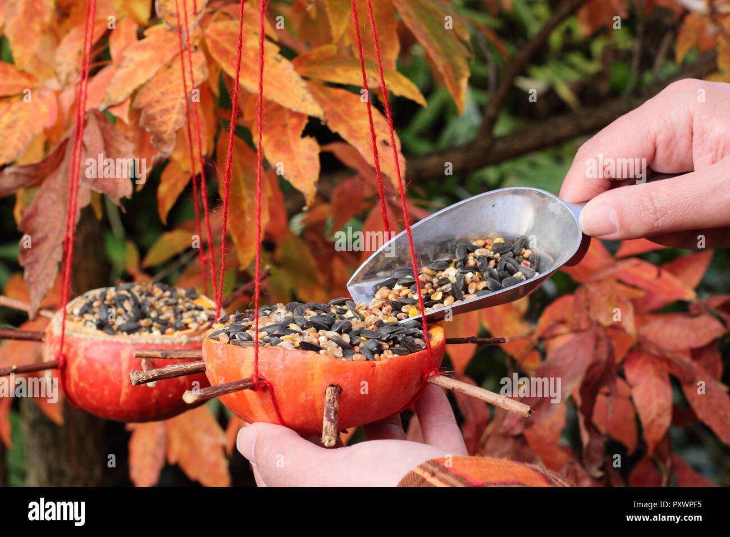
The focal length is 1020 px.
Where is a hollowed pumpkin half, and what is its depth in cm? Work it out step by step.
Pixel: (314, 379)
Edge pixels: (211, 383), (439, 364)
Span in the image = sqrt((439 - 211)^2 + (383 - 364)^2) = 229 px
Physical span: about 11.1 cm
Depth = focal length * physical span / span in the image = 1020 * 11.1 / 229 = 49.4 cm
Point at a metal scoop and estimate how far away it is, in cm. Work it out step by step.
Pixel: (481, 224)
Edge pixels: (350, 279), (577, 220)
Span in the image = sqrt((577 - 350)^2 + (279 - 220)^2) = 235 px
Physical span: about 13.9 cm
Depth = focal length * physical span / span in the image = 1020 * 13.9 / 235 = 60.3 cm
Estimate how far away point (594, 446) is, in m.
0.720
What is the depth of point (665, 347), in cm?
74.9
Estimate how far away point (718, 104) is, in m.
0.651
